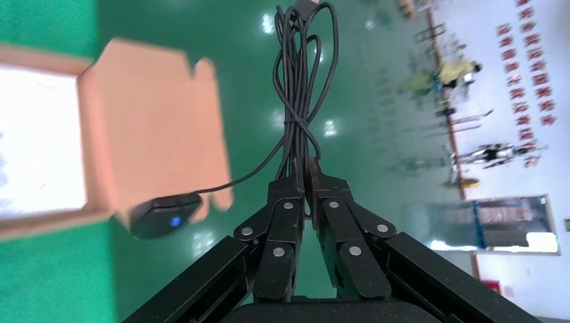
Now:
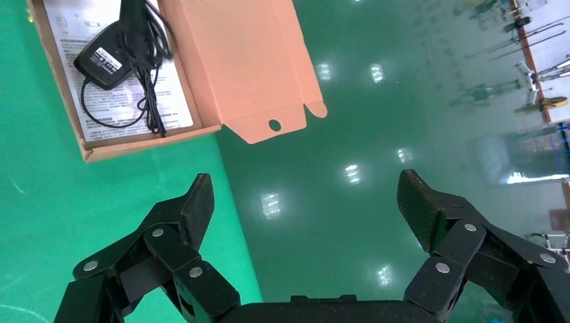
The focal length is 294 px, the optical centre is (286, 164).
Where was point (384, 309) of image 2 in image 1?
on the gripper
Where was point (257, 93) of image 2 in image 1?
[163, 178]
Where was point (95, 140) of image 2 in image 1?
out of view
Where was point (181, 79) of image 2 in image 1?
[80, 159]
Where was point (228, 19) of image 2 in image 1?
[145, 106]
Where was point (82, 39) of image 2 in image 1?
out of view
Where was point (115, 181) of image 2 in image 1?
out of view
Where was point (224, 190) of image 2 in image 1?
[106, 276]
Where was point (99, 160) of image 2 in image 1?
out of view
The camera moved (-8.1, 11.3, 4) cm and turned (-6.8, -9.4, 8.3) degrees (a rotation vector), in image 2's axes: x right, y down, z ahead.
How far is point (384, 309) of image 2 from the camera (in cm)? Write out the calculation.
Same point in image 1: it moves with the camera, so can't triangulate
Depth by eye ≈ 6.7 cm
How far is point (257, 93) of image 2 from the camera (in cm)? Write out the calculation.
Same point in image 1: (163, 178)
Lens distortion: small
With the camera's turn undone = (163, 178) rotated by (6.8, 9.4, -8.3) degrees = (217, 157)
Disparity in y = 157 − 93 = 64 px
Pixels from centre = 157 − 164 = -7 px
Depth = (focal length × move down − pixels from centre × move ahead) ÷ disparity = (294 × 11.3 − (-7) × 4) ÷ 64 = (3322.2 − (-28)) ÷ 64 = 3350.2 ÷ 64 = 52.3 cm
